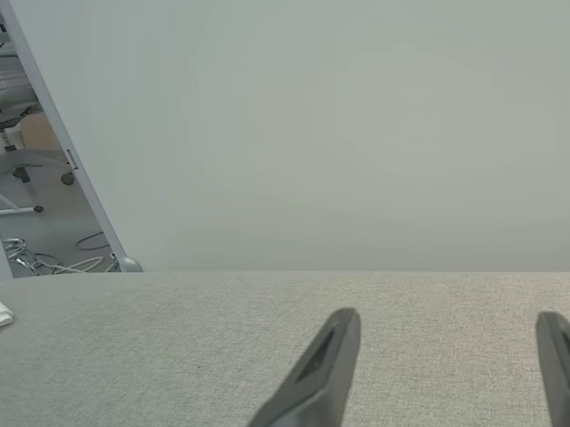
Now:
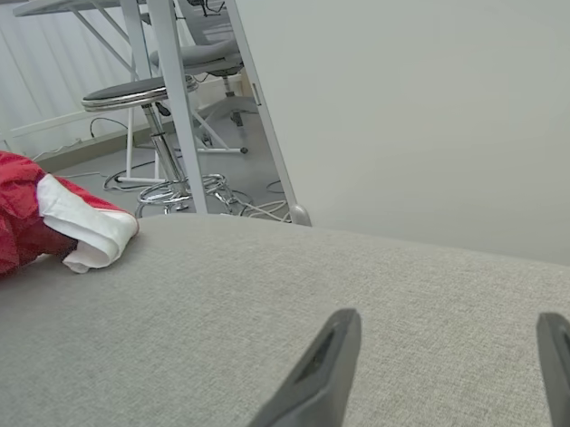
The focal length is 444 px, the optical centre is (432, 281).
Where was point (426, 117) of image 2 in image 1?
[244, 171]
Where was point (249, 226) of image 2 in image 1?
[95, 278]
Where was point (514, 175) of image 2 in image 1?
[323, 210]
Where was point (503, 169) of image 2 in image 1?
[314, 207]
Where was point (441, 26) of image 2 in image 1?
[246, 103]
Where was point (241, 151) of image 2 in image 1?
[35, 210]
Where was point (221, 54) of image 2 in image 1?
out of view
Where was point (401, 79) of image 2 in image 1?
[218, 142]
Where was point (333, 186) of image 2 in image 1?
[165, 235]
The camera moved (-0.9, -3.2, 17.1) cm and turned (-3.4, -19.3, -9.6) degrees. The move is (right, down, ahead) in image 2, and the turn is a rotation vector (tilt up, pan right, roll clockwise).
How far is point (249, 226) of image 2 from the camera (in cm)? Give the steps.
Match in image 1: (95, 278)
Lens distortion: too large to triangulate
Estimated depth ≈ 47.6 cm
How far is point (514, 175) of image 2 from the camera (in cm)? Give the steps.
Match in image 1: (323, 210)
Lens distortion: small
Without the rotation = (323, 210) rotated by (3.4, 19.3, 9.6) degrees = (489, 180)
Disparity in x = 489 − 514 = -25 px
Pixels from centre = 489 − 432 = 57 px
Depth = (focal length × move right − pixels from centre × move ahead) / disparity = (444 × (-0.9) − 57 × 17.1) / (-25) = (-399.6 − 974.7) / (-25) = -1374.3 / (-25) = 55.0 cm
